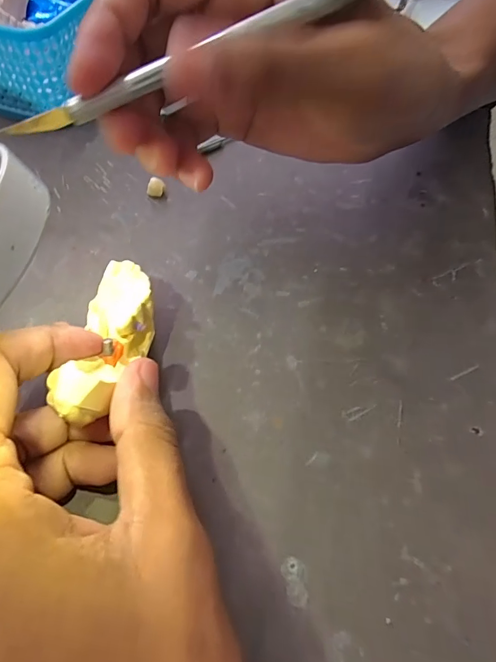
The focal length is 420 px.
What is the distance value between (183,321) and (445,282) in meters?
0.122

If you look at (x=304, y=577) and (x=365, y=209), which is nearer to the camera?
(x=304, y=577)

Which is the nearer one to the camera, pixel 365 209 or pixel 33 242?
pixel 33 242

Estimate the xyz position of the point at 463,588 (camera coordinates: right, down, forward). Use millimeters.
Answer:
(62, 73, 162)

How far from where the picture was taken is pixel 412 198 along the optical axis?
235 mm

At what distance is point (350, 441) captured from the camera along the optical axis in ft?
0.579

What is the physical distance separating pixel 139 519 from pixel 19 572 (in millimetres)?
32

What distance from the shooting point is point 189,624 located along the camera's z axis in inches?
4.09

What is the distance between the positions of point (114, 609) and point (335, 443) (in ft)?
0.326

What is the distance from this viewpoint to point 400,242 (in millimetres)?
222

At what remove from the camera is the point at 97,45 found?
0.097 m

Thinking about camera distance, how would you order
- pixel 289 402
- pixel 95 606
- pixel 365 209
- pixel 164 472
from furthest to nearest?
1. pixel 365 209
2. pixel 289 402
3. pixel 164 472
4. pixel 95 606

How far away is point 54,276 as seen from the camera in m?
0.191

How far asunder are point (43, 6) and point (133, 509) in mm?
332

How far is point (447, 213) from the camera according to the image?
23.5 centimetres

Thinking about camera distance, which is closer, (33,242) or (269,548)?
(269,548)

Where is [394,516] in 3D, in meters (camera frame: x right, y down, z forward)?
(0.045, 0.057, 0.168)

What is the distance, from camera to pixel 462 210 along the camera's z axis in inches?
9.32

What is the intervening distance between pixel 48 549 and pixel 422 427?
138 mm

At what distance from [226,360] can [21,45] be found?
0.197m

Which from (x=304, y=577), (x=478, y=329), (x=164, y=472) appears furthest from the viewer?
(x=478, y=329)

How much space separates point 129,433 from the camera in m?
0.129

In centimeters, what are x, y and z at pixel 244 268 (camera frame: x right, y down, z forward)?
(-0.3, -3.2, 20.5)
